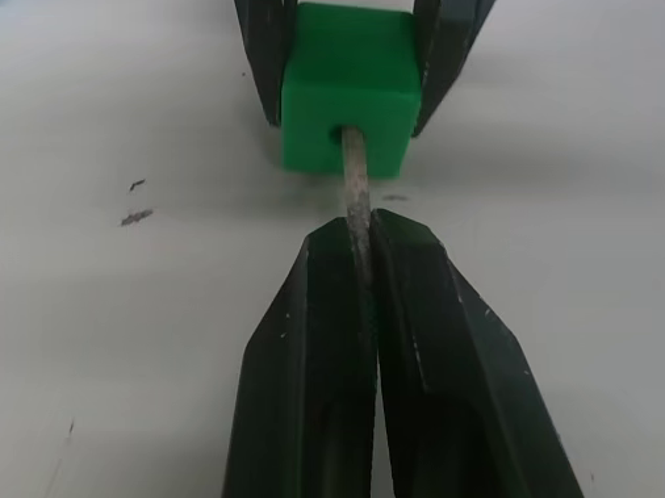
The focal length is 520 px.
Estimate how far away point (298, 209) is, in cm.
12.3
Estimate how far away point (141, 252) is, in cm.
11.7
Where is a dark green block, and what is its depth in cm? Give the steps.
Pixel: (351, 107)
Endpoints: (283, 85), (420, 96)
Apparent span = sqrt((420 - 283)**2 + (96 - 85)**2) = 137 px
Physical span ~ 2.8 cm
Distance from the camera = focal length * physical span / apparent span = 520 * 2.8 / 137 = 10.6 cm
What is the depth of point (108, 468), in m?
0.09
